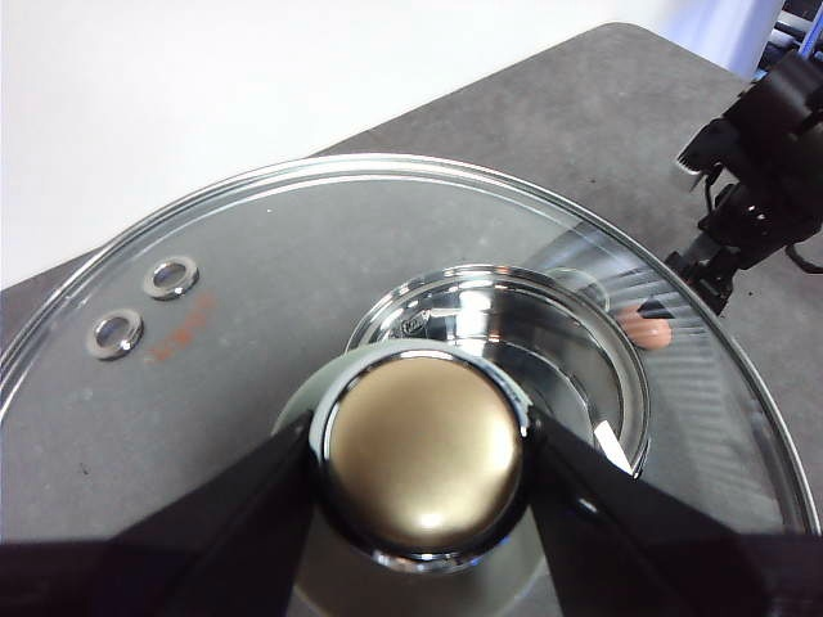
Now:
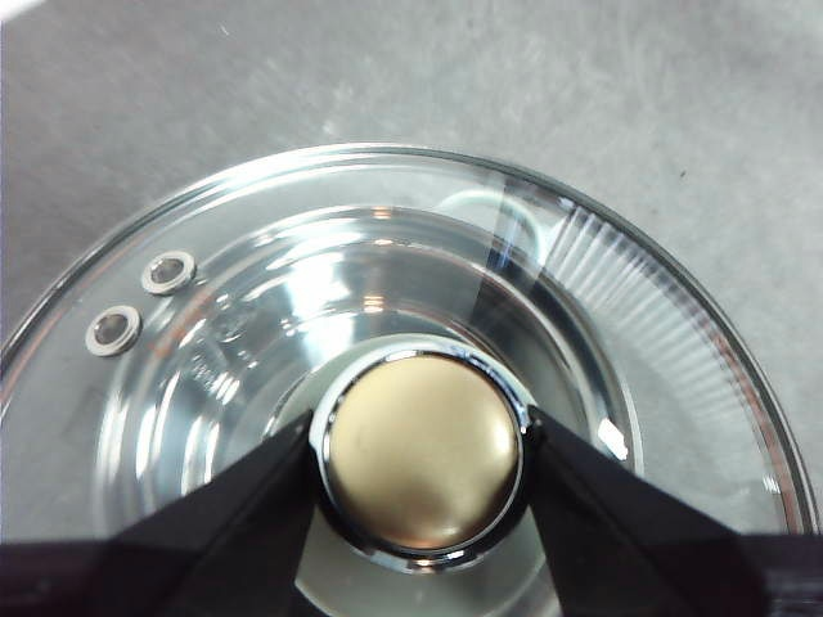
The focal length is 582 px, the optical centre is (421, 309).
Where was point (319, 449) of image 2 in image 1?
moved
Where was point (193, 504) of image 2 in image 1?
on the gripper
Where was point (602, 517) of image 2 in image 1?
on the gripper
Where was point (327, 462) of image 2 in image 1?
moved
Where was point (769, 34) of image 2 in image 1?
out of view
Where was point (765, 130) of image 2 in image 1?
out of view
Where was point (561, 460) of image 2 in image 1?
on the gripper
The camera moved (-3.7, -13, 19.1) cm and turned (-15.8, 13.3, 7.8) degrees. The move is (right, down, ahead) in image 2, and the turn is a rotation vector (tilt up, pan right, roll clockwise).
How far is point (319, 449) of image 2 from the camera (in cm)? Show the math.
In image 1: it moved, so can't triangulate
Depth by eye ~ 10.9 cm
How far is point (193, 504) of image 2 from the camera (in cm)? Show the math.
In image 1: it moves with the camera, so can't triangulate
Depth by eye ~ 8.9 cm
